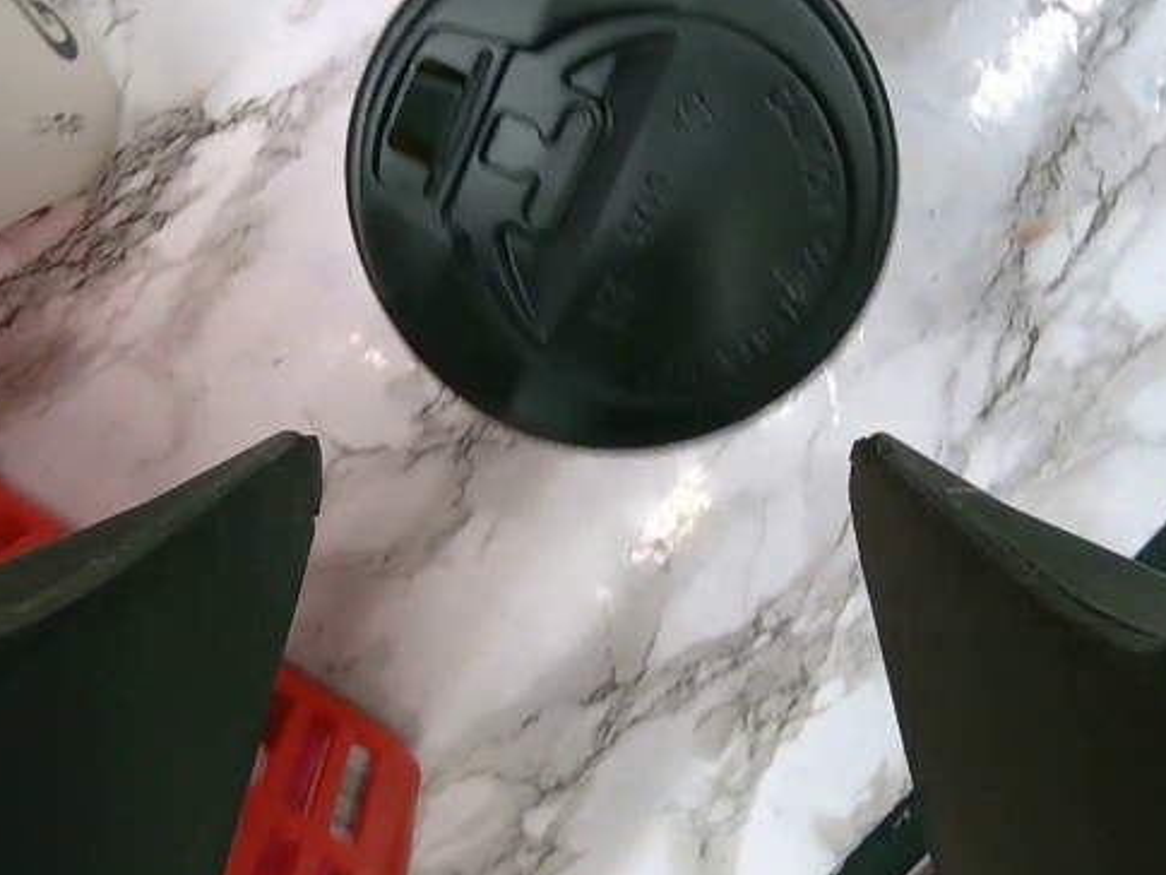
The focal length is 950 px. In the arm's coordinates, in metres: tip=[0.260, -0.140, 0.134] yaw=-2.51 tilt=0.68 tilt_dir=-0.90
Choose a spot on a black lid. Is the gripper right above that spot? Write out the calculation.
Black lid: pixel (623, 174)
Spot straight below the gripper: (584, 441)
Offset right in the picture: about 0.007 m
Offset up in the picture: about 0.044 m
Picture right, in the arm's axes = (cos(yaw), sin(yaw)) = (cos(-2.51), sin(-2.51)) = (-0.807, -0.590)
Picture up, in the arm's axes = (-sin(yaw), cos(yaw)) = (0.590, -0.807)
Move = offset right * picture right + offset up * picture up = 0.007 * (-0.807, -0.590) + 0.044 * (0.590, -0.807) = (0.020, -0.040) m
Goal = tip + move = (0.260, -0.140) + (0.020, -0.040) = (0.280, -0.180) m
Length of the move = sqrt(0.020^2 + (-0.040)^2) = 0.045 m
Lined up (within 0.02 m)? 0.045 >= 0.02, so no
